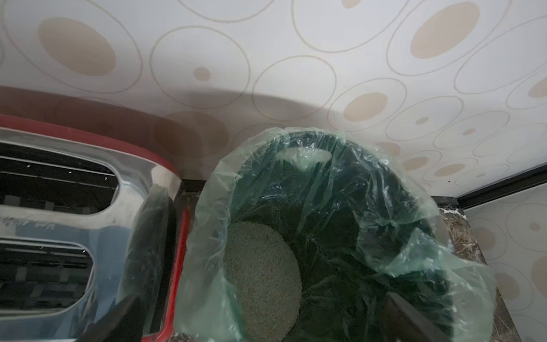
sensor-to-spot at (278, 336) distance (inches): 13
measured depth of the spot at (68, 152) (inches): 7
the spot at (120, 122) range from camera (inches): 12
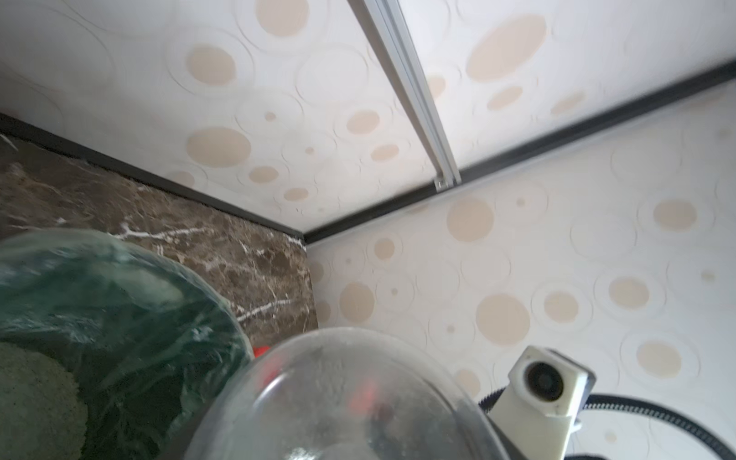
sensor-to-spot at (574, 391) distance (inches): 8
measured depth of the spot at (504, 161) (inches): 30
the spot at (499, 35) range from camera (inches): 18
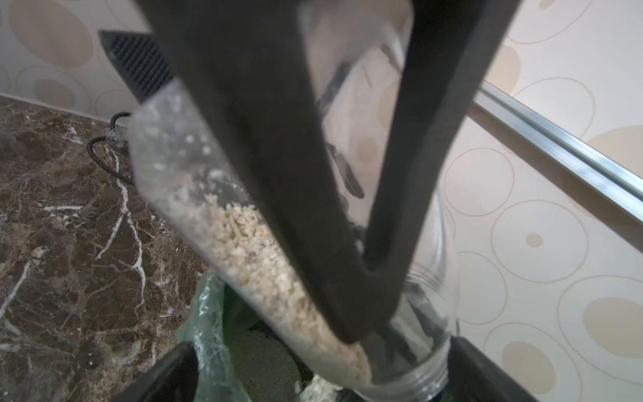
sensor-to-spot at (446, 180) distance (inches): 18
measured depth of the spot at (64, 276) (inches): 12
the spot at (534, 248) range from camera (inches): 14
